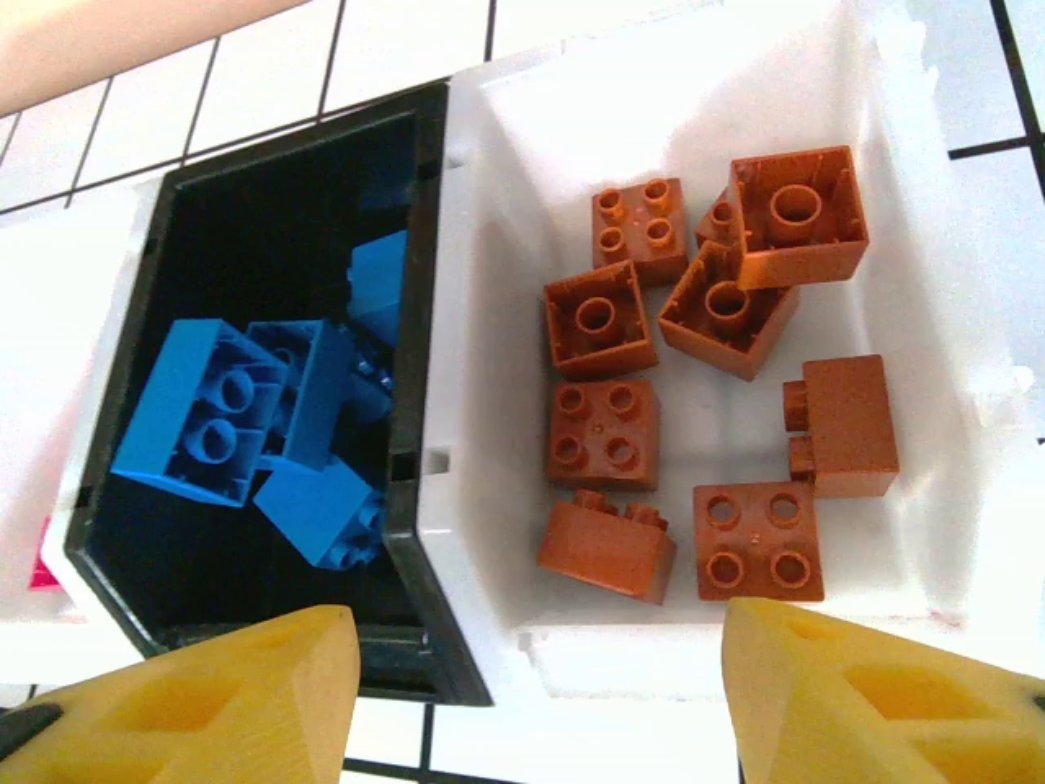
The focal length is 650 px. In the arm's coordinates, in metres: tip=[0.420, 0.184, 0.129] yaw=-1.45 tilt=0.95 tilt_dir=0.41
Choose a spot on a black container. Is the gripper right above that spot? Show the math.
Black container: at (412, 544)
Where the gripper would land: (644, 658)
Offset right in the picture ≈ -0.045 m
Offset up in the picture ≈ 0.025 m
Picture right, in the arm's axes = (cos(yaw), sin(yaw)) = (cos(-1.45), sin(-1.45)) = (0.121, -0.993)
Picture up, in the arm's axes = (-sin(yaw), cos(yaw)) = (0.993, 0.121)
Move = offset right × picture right + offset up × picture up = -0.045 × (0.121, -0.993) + 0.025 × (0.993, 0.121) = (0.019, 0.048) m
Target = tip + move = (0.420, 0.184) + (0.019, 0.048) = (0.439, 0.232) m
Distance to move = √(0.019² + 0.048²) = 0.052 m
Lined up (within 0.02 m)? 0.052 ≥ 0.02, so no
